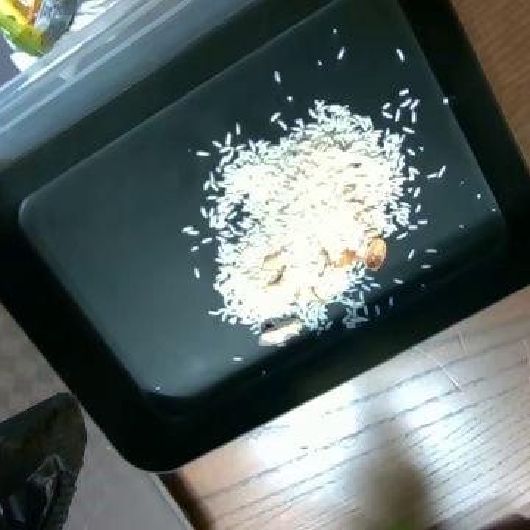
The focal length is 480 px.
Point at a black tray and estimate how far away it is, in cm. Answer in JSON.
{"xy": [74, 243], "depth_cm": 28.1}
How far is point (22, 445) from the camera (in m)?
0.08
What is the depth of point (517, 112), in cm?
26.6
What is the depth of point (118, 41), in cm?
17.5
